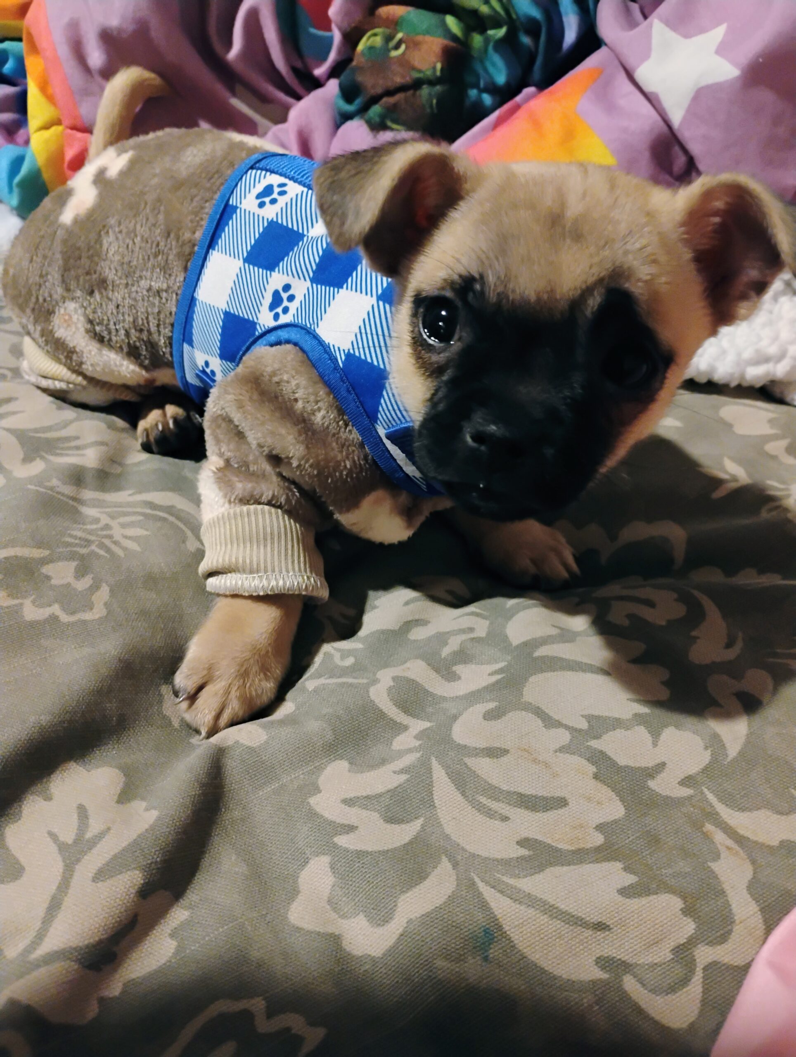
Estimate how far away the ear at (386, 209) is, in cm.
36.2
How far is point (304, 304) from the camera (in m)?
0.375
